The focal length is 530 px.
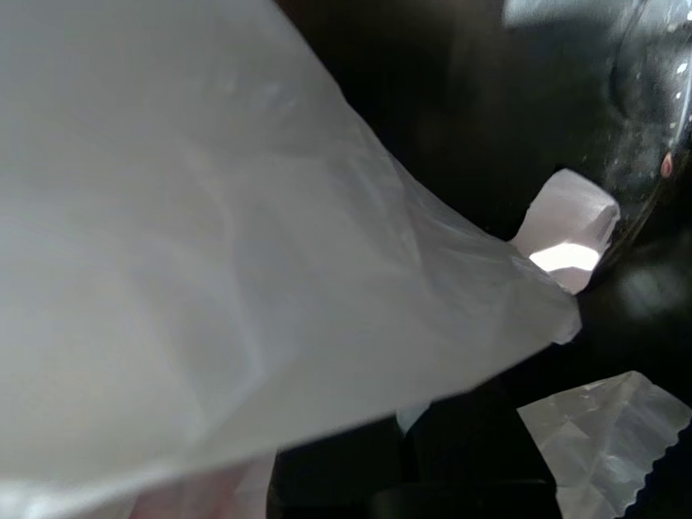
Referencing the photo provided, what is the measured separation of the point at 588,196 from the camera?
0.544 ft

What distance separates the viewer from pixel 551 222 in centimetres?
16.2

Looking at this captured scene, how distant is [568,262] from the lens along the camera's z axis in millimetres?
159

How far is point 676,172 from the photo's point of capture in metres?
0.168

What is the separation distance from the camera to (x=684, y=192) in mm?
168

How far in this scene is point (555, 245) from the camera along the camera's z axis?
16.0cm

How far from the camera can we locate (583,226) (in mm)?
162

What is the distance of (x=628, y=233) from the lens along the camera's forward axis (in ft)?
0.542
